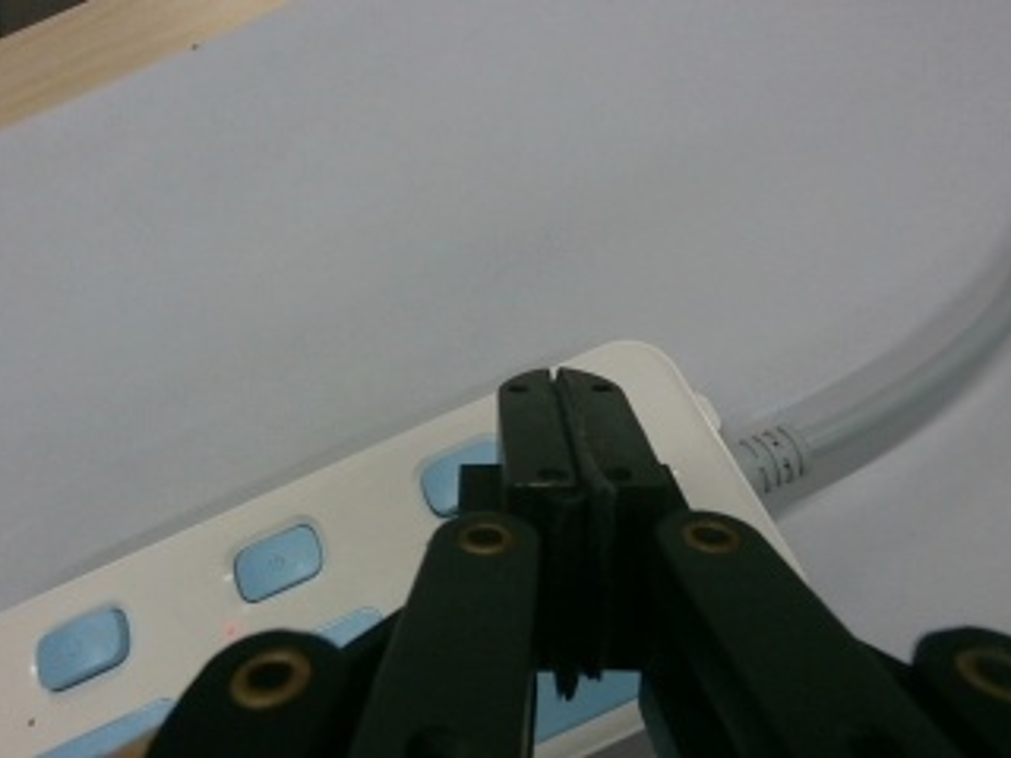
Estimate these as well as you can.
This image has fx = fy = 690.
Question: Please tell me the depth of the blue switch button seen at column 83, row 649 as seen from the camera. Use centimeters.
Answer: 13.5 centimeters

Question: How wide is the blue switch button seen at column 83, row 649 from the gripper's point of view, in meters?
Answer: 0.012 meters

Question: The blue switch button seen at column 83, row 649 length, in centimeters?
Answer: 1.9 centimeters

